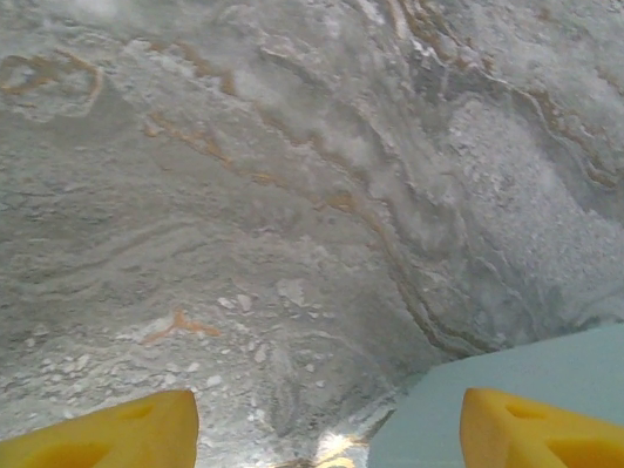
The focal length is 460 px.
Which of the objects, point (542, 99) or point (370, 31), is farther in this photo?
point (542, 99)

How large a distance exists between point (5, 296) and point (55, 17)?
0.222 ft

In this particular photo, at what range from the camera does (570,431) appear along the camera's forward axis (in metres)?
0.069

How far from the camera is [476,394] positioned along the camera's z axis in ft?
0.276

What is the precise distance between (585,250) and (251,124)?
18.2cm

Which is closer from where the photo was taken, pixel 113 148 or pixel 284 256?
pixel 113 148

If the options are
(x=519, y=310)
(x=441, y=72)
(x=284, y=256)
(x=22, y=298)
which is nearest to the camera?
(x=22, y=298)

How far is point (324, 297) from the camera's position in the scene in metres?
0.150

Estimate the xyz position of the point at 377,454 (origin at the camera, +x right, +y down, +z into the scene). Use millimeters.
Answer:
(21, 71, 146)

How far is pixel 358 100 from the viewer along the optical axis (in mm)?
156

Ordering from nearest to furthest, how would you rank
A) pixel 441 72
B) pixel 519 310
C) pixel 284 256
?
pixel 284 256 → pixel 441 72 → pixel 519 310

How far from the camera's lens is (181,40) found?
5.00 inches

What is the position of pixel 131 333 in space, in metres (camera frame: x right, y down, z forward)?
(-0.047, 0.026, 0.121)

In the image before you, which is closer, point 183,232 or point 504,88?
point 183,232

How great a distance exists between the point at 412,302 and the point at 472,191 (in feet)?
0.172

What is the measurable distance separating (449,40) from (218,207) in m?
0.113

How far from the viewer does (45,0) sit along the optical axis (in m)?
0.111

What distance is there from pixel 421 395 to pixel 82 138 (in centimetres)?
13.3

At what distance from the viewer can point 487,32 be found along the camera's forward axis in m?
0.188

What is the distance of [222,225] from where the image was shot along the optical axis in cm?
13.3

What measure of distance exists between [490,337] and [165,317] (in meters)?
0.134

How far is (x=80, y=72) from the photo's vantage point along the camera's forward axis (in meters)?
0.115

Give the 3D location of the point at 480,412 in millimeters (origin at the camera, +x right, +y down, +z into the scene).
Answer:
(30, 32, 81)
